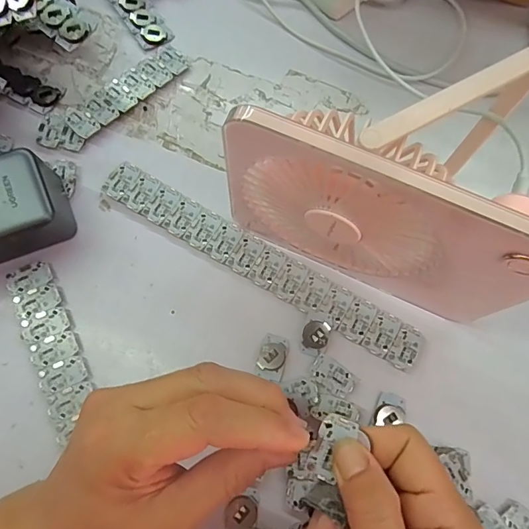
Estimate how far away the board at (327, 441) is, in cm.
20.6
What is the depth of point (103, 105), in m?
0.341
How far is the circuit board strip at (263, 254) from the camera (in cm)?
31.1
